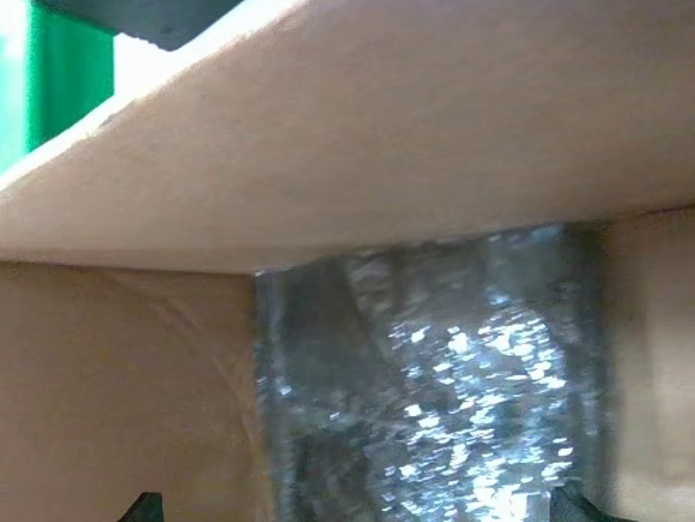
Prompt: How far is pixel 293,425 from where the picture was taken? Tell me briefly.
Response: Pixel 293,425 lies at roughly 27.4 centimeters from the camera.

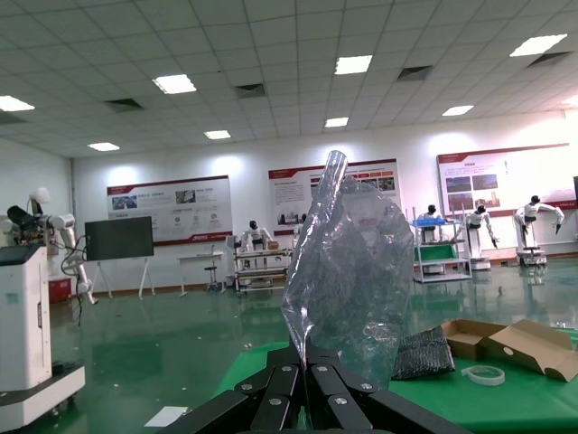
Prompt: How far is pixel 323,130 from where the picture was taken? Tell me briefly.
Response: Pixel 323,130 lies at roughly 871.9 centimeters from the camera.

